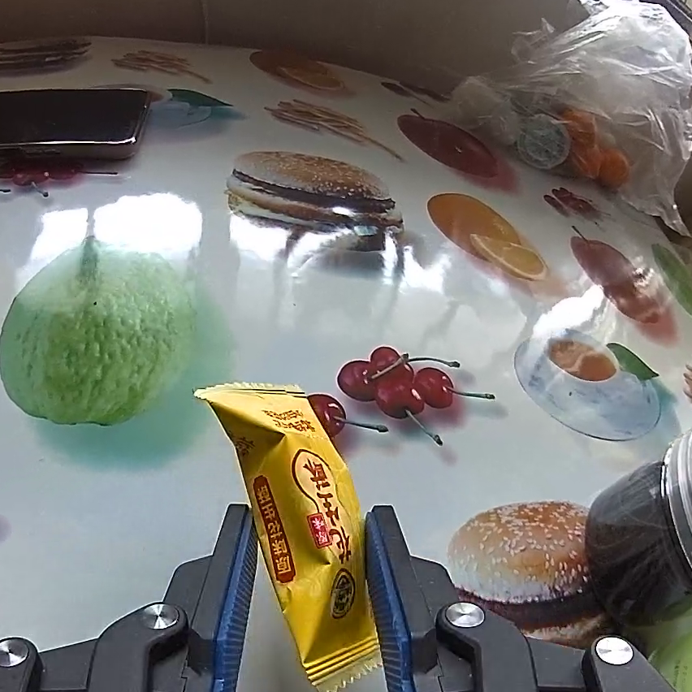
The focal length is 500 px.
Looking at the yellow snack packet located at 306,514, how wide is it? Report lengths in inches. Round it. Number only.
1

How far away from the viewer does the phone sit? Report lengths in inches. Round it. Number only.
9

